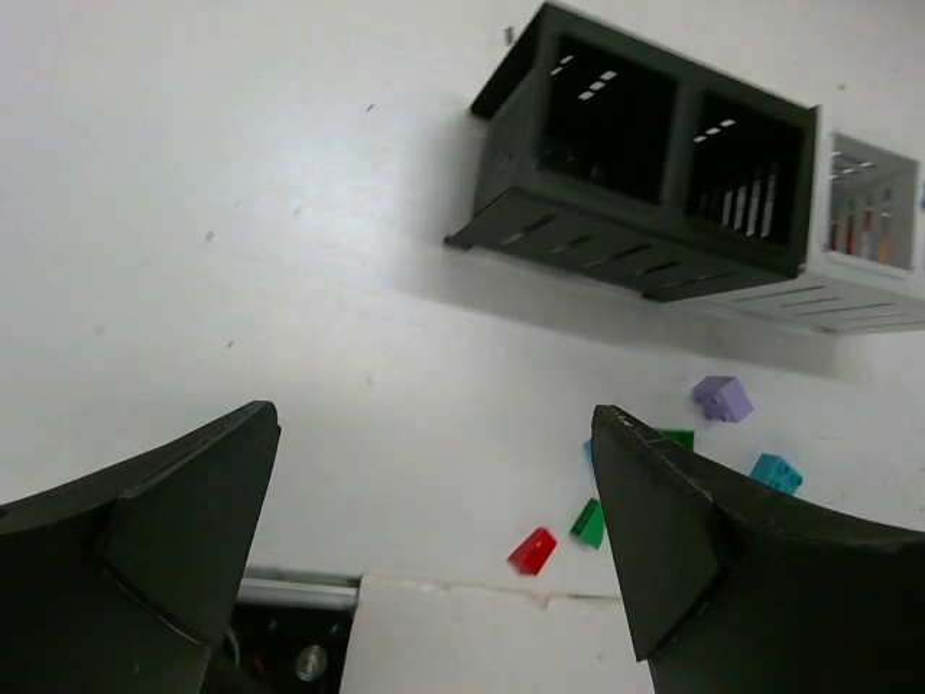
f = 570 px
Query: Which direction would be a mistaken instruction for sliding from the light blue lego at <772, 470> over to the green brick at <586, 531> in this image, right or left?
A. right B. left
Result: A
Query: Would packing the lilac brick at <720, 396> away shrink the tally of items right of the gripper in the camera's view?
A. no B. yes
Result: B
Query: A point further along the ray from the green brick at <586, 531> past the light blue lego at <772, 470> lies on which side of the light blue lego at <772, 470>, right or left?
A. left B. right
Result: B
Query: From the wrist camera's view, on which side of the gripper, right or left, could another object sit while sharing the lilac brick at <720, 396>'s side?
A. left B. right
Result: B
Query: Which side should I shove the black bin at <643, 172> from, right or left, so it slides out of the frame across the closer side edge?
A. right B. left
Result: B
